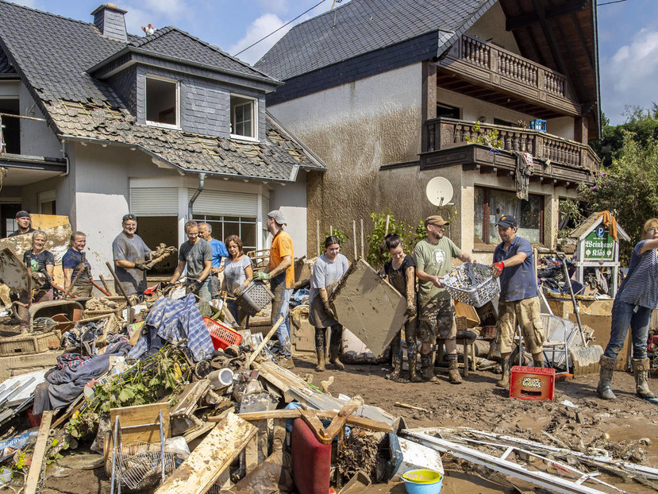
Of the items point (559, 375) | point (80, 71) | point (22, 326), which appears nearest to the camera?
point (559, 375)

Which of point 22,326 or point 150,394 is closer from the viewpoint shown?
point 150,394

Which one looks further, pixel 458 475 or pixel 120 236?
pixel 120 236

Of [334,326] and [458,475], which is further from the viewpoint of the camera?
[334,326]

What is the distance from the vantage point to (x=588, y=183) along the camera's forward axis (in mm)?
14736

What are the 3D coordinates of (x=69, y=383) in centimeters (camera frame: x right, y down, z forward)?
(-239, 126, 516)

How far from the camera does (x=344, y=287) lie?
6.90 meters

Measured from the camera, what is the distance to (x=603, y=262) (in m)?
10.6

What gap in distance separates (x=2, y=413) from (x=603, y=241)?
10.2 meters

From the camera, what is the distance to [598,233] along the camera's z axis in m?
10.5

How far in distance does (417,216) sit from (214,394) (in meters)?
8.75

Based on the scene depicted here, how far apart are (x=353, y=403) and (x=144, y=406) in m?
1.66

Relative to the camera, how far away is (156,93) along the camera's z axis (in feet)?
45.4

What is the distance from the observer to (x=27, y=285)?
29.2ft

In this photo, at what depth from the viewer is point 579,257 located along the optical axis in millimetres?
10289

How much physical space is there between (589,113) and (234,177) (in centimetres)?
1204

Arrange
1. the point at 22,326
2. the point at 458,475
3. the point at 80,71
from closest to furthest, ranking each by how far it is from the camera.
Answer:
the point at 458,475 → the point at 22,326 → the point at 80,71

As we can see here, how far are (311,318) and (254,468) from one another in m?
3.19

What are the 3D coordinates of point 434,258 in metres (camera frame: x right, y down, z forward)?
(1.29, 0.14, 6.55)

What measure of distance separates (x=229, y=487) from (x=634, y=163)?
39.9ft

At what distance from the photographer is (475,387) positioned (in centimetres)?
632

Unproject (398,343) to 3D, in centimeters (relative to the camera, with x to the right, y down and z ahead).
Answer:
(90, 124, 695)

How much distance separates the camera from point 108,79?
1268 cm
